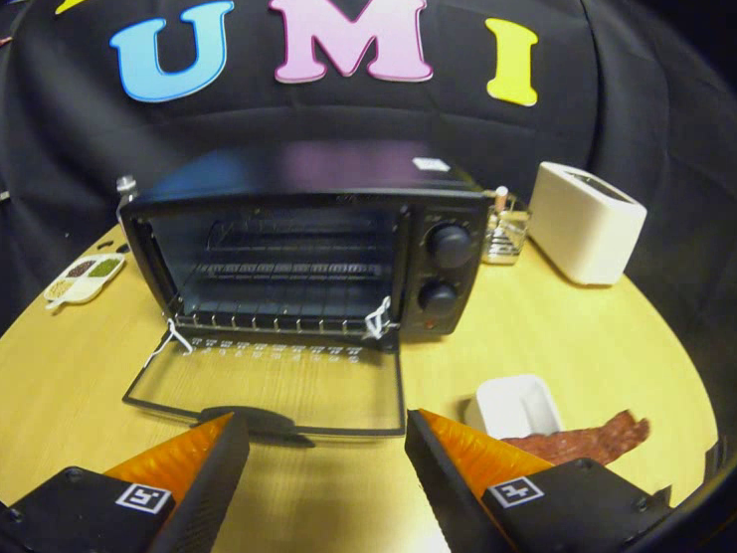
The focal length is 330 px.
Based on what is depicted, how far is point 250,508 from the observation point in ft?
0.582

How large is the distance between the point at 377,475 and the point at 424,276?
199 mm

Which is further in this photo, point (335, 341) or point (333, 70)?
point (333, 70)

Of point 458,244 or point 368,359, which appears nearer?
point 458,244

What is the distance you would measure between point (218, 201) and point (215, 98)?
1.866ft

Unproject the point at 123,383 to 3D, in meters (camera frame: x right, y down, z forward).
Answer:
(-0.264, 0.134, 0.264)

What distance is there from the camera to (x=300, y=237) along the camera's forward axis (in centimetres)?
42.8

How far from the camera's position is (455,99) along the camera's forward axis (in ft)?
2.135

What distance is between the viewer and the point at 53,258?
0.589 metres

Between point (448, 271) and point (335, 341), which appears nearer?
point (448, 271)

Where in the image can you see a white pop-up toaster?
[586,221]

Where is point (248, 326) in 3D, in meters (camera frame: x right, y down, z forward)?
(-0.122, 0.059, 0.313)

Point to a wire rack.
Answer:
(282, 276)

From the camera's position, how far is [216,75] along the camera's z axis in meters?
0.539

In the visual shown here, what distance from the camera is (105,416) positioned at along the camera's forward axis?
22.5cm

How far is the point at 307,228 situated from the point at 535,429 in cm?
39.1

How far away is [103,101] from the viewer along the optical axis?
1.548 feet

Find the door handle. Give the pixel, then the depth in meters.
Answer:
[258, 422], 0.210 meters

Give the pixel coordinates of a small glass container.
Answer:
(504,231)

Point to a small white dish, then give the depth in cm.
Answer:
(514, 405), 25.1 cm

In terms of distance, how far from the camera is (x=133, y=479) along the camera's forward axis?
6.2 cm

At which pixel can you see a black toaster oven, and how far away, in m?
[312,246], 0.415 m

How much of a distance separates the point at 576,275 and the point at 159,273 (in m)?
0.559
